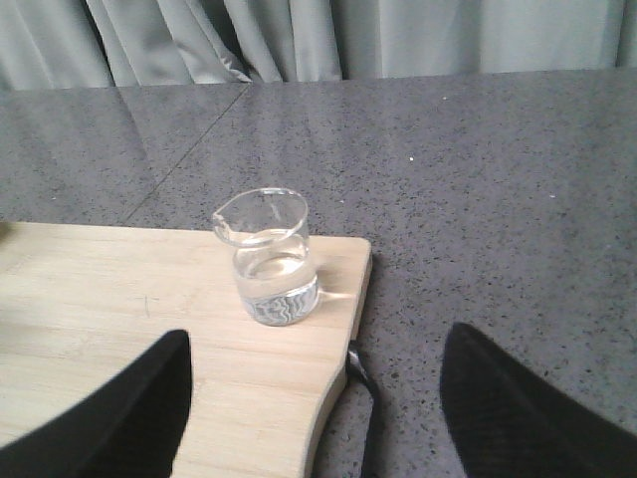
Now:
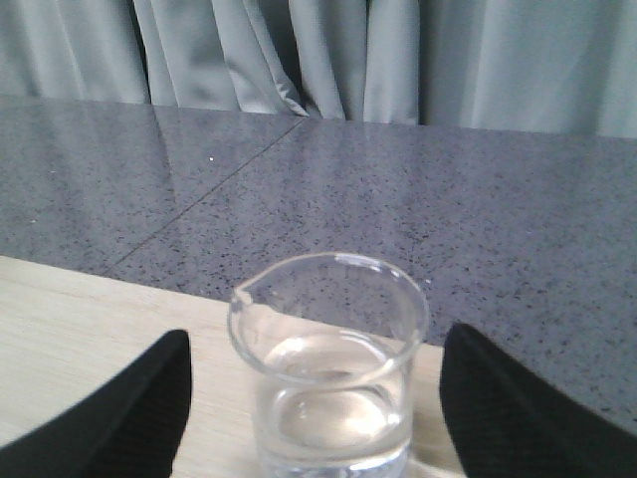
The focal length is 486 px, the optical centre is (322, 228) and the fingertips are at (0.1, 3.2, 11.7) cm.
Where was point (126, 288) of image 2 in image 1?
[142, 231]
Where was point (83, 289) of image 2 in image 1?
[113, 236]
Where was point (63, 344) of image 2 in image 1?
[113, 268]
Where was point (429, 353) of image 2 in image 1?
[333, 240]
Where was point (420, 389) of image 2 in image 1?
[325, 259]
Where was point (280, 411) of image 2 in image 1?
[249, 272]
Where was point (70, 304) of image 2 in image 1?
[108, 246]
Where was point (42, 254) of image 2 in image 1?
[70, 220]
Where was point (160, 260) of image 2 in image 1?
[158, 212]
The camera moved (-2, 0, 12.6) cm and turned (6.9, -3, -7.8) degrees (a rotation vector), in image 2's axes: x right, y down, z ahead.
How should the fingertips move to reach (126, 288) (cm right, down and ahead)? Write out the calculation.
In image 1: (142, 231)
Lens distortion: small
With the camera's turn undone = (142, 231) rotated by (-6.9, 3, 7.8) degrees = (167, 267)
Parallax in x = 167 - 126 = 41 px
Pixels from centre = 167 - 322 = -155 px
Depth = (focal length * move right - pixels from centre * move ahead) / parallax = (486 * (-2) - (-155) * 12.6) / 41 = (-972 - (-1953)) / 41 = 981 / 41 = 23.9 cm
Right of the camera = (x - centre x) * depth / focal length = (126 - 322) * 23.9 / 486 = -9.6 cm
Down from the camera = (y - centre y) * depth / focal length = (288 - 228) * 23.9 / 486 = 3.0 cm
Offset = (right, down, depth) - fingertips = (-9.6, 3.0, 23.9) - (0.1, 3.2, 11.7) = (-9.7, -0.2, 12.2) cm
If I closed now, would that point be between the fingertips? no
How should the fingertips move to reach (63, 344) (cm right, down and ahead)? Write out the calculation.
In image 1: (113, 268)
Lens distortion: small
With the camera's turn undone = (113, 268) rotated by (-6.9, 3, 7.8) degrees = (132, 299)
Parallax in x = 132 - 63 = 69 px
Pixels from centre = 132 - 322 = -190 px
Depth = (focal length * move right - pixels from centre * move ahead) / parallax = (486 * (-2) - (-190) * 12.6) / 69 = (-972 - (-2394)) / 69 = 1422 / 69 = 20.6 cm
Right of the camera: about -10.8 cm
Down from the camera: about 4.8 cm
Offset = (right, down, depth) - fingertips = (-10.8, 4.8, 20.6) - (0.1, 3.2, 11.7) = (-10.9, 1.6, 8.9) cm
If I closed now, would that point be between the fingertips? no
